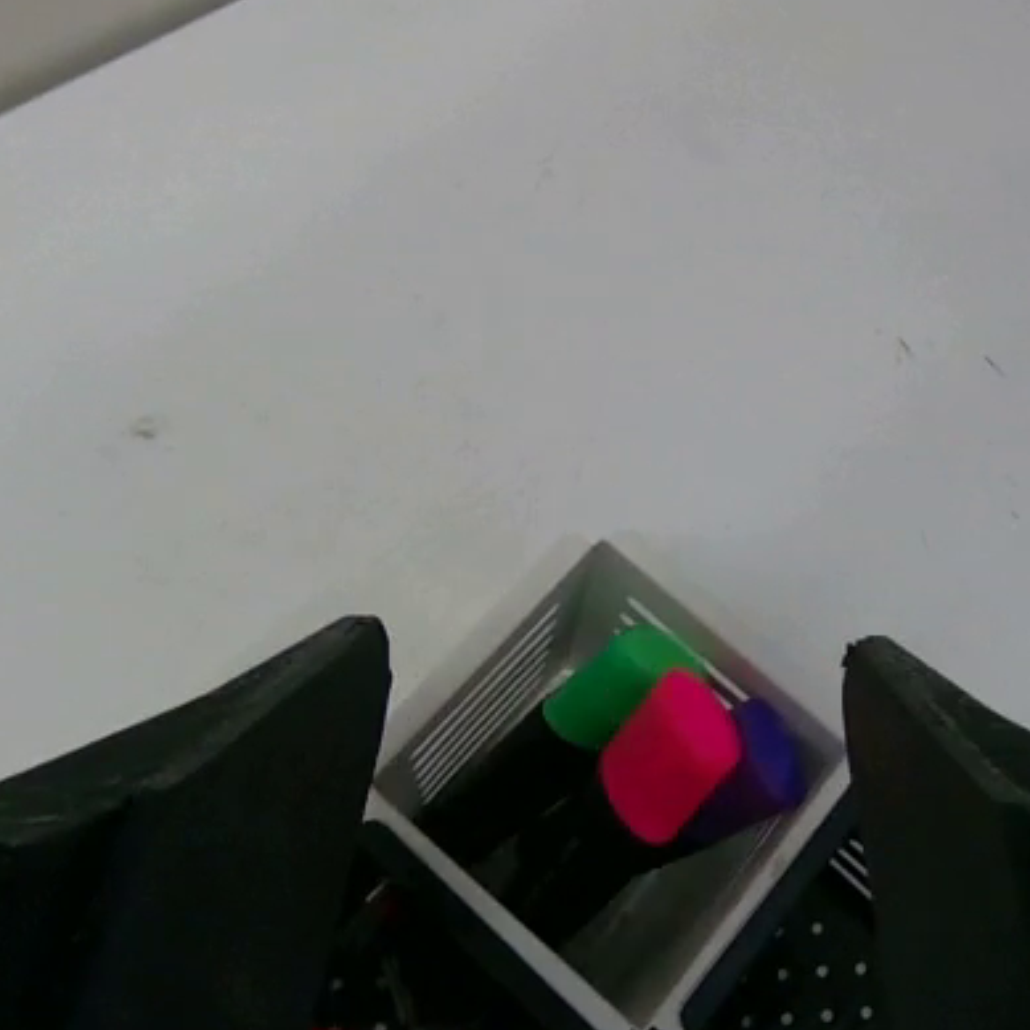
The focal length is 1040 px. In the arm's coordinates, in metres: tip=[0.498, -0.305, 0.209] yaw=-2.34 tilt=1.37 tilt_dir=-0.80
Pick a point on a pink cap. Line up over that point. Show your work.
Pink cap: at (665, 761)
Going straight down, the gripper lands at: (552, 832)
Offset right in the image ≈ 0.021 m
Offset up in the image ≈ 0.008 m
Image right, in the arm's axes = (cos(yaw), sin(yaw)) = (cos(-2.34), sin(-2.34)) = (-0.696, -0.718)
Image up, in the arm's axes = (-sin(yaw), cos(yaw)) = (0.718, -0.696)
Move = offset right · image right + offset up · image up = 0.021 · (-0.696, -0.718) + 0.008 · (0.718, -0.696) = (-0.009, -0.021) m
Target = tip + move = (0.498, -0.305) + (-0.009, -0.021) = (0.489, -0.326) m
Distance to move = √((-0.009)² + (-0.021)²) = 0.023 m
Already lined up (within 0.02 m)? 0.023 ≥ 0.02, so no
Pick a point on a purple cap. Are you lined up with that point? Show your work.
Purple cap: at (766, 787)
Going straight down, the gripper lands at: (552, 832)
Offset right in the image ≈ 0.044 m
Offset up in the image ≈ 0.004 m
Image right, in the arm's axes = (cos(yaw), sin(yaw)) = (cos(-2.34), sin(-2.34)) = (-0.696, -0.718)
Image up, in the arm's axes = (-sin(yaw), cos(yaw)) = (0.718, -0.696)
Move = offset right · image right + offset up · image up = 0.044 · (-0.696, -0.718) + 0.004 · (0.718, -0.696) = (-0.028, -0.034) m
Target = tip + move = (0.498, -0.305) + (-0.028, -0.034) = (0.470, -0.339) m
Distance to move = √((-0.028)² + (-0.034)²) = 0.044 m
Lined up (within 0.02 m)? 0.044 ≥ 0.02, so no
